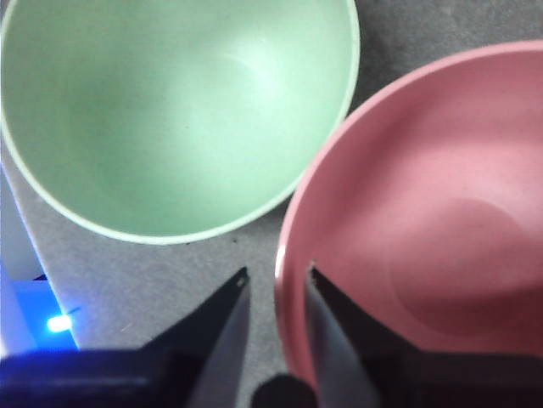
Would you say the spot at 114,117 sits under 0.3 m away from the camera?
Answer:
yes
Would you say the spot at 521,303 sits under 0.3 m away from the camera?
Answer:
yes
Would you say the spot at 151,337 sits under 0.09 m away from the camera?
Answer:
no
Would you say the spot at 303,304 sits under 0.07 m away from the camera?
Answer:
no
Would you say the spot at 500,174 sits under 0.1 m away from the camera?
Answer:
no
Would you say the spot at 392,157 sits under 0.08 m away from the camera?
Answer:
no
